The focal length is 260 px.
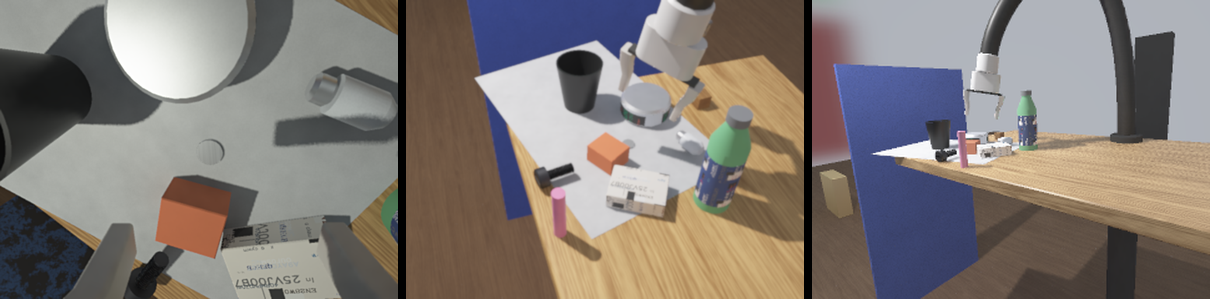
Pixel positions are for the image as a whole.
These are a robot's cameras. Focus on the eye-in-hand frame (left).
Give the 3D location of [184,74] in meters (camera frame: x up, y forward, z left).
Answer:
(0.042, 0.145, 0.008)

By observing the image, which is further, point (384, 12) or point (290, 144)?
point (290, 144)

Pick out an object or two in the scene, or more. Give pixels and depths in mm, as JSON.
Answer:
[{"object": "plug", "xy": [351, 101], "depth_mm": 142}, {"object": "block", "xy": [193, 217], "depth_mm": 185}, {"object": "bolt", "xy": [146, 277], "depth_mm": 236}, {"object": "cup", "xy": [37, 103], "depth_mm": 140}, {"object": "coin", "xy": [209, 152], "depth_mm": 197}, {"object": "can", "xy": [181, 44], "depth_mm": 139}]

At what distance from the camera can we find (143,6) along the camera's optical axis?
0.14m

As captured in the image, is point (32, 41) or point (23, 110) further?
point (32, 41)

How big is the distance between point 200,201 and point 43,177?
0.16m

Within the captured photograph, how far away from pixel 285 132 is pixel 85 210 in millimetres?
197

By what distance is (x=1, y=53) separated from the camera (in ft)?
0.45

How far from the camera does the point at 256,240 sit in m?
0.20

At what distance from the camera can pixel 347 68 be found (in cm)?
15.8

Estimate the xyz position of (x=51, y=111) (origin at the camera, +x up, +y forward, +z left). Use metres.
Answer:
(0.022, 0.152, 0.087)

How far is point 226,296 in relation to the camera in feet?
0.84

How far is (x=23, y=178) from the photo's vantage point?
9.83 inches

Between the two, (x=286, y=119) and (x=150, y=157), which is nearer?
(x=286, y=119)

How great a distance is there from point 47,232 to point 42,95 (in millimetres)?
1464

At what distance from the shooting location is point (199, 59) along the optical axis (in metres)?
0.14

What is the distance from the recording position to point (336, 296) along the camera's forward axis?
19.6cm

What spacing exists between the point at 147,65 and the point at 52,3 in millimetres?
96
